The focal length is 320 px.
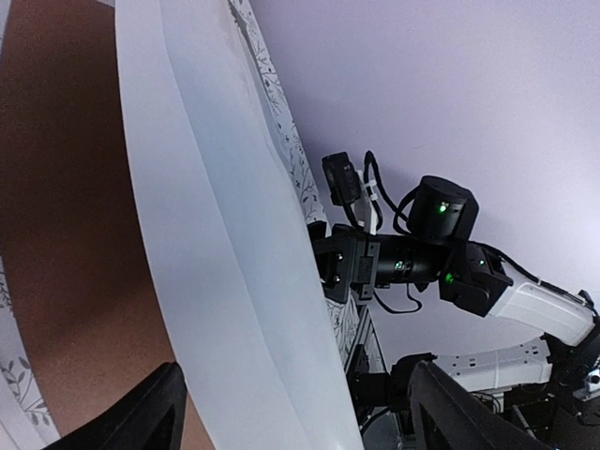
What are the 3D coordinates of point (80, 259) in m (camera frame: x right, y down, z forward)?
(-0.135, 0.024, 0.167)

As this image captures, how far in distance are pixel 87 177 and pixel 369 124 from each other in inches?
18.96

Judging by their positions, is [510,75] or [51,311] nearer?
[51,311]

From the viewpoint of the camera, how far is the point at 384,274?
1.076ft

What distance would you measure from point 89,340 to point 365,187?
0.272m

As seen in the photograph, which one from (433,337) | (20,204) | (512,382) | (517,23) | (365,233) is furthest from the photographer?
(433,337)

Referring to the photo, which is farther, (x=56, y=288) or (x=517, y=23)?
(x=517, y=23)

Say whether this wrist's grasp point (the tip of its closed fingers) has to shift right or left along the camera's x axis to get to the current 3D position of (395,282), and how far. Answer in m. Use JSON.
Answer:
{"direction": "right", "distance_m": 0.110}

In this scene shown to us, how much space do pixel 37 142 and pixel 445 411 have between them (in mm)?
238

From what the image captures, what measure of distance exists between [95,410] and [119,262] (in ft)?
0.329

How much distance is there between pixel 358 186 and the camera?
12.56 inches

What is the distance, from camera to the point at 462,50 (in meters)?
0.453

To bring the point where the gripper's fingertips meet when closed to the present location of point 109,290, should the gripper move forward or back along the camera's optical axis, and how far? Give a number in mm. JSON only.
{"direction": "forward", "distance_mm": 88}

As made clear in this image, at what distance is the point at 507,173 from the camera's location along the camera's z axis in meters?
0.493

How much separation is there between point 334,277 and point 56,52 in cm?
30.2

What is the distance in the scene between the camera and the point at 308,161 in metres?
0.608

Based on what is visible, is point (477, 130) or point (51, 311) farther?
point (477, 130)

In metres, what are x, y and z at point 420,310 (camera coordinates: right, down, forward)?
(0.275, 0.201, 0.658)

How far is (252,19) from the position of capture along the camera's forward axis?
0.486 metres

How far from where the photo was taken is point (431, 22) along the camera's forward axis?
455 mm

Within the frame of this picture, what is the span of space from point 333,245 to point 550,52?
1.773ft

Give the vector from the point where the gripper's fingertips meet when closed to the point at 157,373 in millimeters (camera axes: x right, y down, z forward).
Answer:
(-42, -6, -11)

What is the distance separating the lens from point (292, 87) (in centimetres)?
57.5

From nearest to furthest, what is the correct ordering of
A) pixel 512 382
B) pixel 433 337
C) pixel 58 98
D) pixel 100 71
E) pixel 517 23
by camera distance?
1. pixel 58 98
2. pixel 100 71
3. pixel 512 382
4. pixel 517 23
5. pixel 433 337

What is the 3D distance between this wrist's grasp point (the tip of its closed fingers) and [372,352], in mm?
647

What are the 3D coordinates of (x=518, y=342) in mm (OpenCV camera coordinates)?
(526, 289, 595)

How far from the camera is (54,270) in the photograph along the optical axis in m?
0.150
